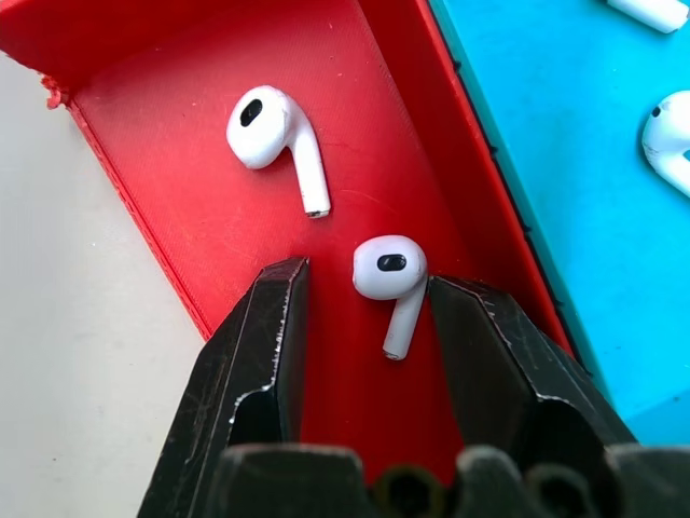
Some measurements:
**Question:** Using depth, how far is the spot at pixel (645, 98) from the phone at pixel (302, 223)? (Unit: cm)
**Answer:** I can't spot any phone.

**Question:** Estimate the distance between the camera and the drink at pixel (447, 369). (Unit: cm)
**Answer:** The camera can't see the drink from here.

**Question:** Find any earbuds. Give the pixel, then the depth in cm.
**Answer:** (387, 270), 9.9 centimeters

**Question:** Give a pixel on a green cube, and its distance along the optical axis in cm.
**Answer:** I can't see the green cube here.

